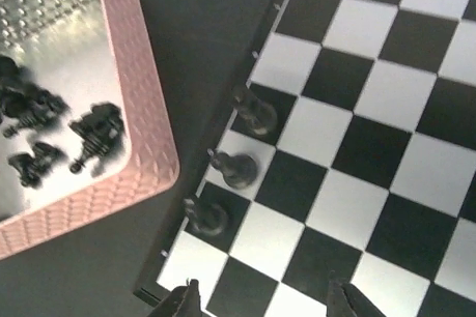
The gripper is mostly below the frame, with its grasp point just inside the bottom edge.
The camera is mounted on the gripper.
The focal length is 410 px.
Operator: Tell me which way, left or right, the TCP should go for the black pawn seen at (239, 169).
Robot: left
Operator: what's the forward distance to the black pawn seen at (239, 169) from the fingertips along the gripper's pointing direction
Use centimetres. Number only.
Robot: 12.0
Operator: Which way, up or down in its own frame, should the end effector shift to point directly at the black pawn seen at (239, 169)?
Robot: down
